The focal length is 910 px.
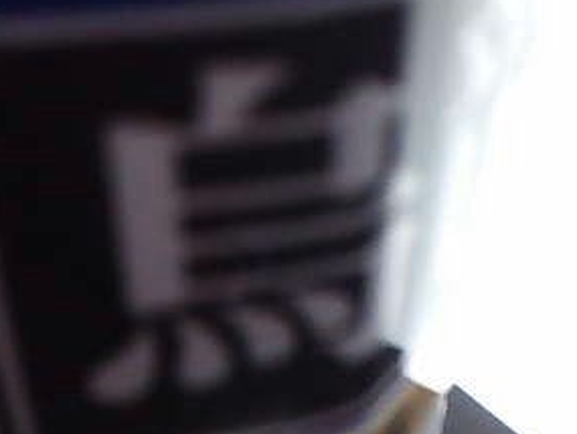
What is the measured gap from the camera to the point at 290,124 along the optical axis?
0.172 feet

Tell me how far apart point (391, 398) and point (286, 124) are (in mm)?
31

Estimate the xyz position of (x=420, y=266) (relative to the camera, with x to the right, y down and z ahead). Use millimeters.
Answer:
(9, 3, 66)

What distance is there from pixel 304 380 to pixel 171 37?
2.7cm

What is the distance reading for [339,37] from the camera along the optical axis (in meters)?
0.05

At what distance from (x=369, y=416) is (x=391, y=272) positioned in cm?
1.4

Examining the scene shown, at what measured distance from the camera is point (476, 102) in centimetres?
7.6

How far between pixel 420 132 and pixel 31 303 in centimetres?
2.8

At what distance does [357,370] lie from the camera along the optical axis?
0.229ft

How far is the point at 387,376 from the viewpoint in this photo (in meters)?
0.07

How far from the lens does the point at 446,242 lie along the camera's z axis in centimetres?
7.1

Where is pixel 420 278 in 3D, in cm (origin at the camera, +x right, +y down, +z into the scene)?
(0.9, 0.4, 6.8)

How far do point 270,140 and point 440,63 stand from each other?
0.02 metres

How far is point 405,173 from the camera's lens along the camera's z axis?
6.1 centimetres

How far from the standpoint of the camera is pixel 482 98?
7.8 cm

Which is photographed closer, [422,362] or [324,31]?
[324,31]

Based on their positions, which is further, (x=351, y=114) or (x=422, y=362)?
(x=422, y=362)

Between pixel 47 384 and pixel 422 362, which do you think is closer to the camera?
pixel 47 384

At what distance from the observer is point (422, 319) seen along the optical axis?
0.08 metres

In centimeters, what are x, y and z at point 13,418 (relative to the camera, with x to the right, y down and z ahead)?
(-1.9, 1.4, 6.3)
